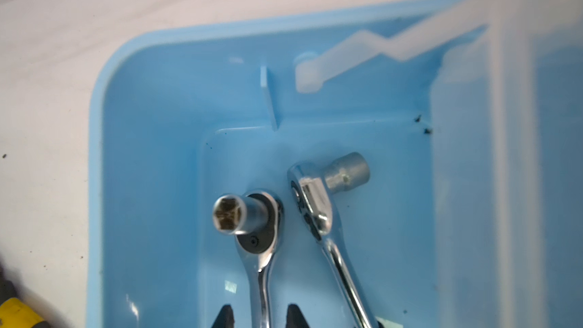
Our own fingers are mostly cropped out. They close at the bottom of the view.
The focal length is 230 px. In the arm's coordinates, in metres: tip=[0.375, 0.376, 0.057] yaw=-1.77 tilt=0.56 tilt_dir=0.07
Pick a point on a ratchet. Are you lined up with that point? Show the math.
Ratchet: at (260, 244)
Spot straight below the gripper: (265, 290)
Offset right in the picture ≈ -0.002 m
Offset up in the picture ≈ 0.025 m
Picture right, in the arm's axes = (cos(yaw), sin(yaw)) = (cos(-1.77), sin(-1.77)) = (-0.198, -0.980)
Picture up, in the arm's axes = (-sin(yaw), cos(yaw)) = (0.980, -0.198)
Move = offset right × picture right + offset up × picture up = -0.002 × (-0.198, -0.980) + 0.025 × (0.980, -0.198) = (0.025, -0.003) m
Goal = tip + move = (0.375, 0.376) + (0.025, -0.003) = (0.400, 0.373) m
Length of the move = √(0.025² + (-0.003)²) = 0.025 m
Lined up (within 0.02 m)? 0.025 ≥ 0.02, so no
